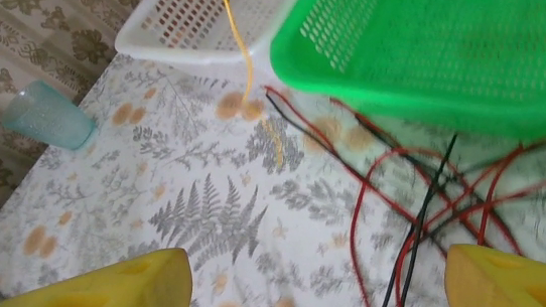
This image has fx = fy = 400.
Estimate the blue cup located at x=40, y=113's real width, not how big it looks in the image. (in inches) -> 2.8 in.
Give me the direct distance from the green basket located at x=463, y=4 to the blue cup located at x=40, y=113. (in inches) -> 21.8 in.
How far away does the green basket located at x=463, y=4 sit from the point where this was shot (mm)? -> 397 mm.
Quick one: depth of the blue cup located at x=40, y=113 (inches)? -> 21.0 in.
